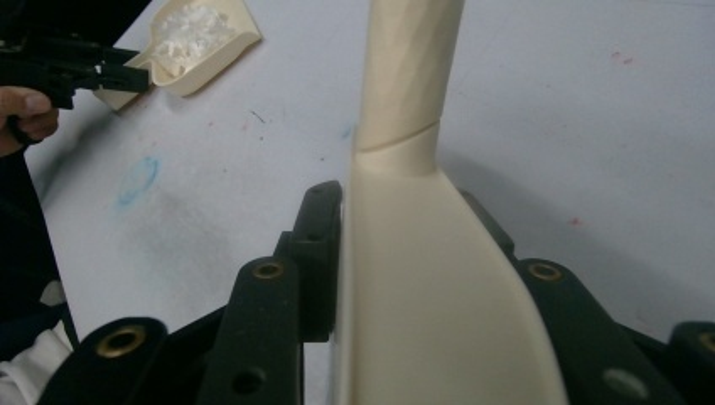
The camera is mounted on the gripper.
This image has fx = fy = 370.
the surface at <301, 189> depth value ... 8.7 inches
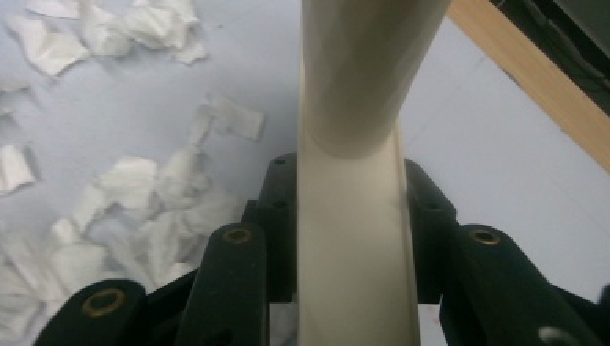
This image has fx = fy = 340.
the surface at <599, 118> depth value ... 11.8 inches
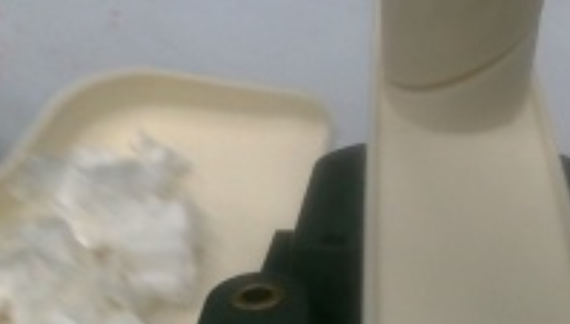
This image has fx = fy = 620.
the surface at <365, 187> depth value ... 3.7 inches
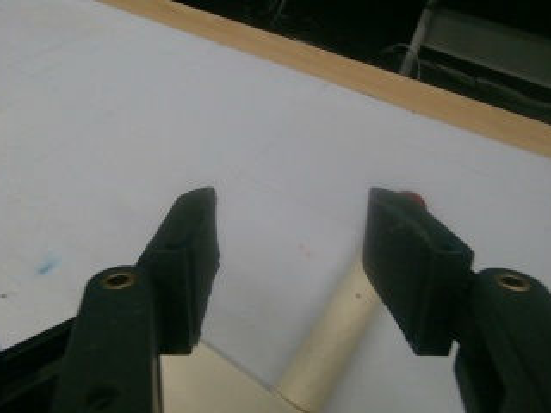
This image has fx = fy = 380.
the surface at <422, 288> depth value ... 3.1 inches
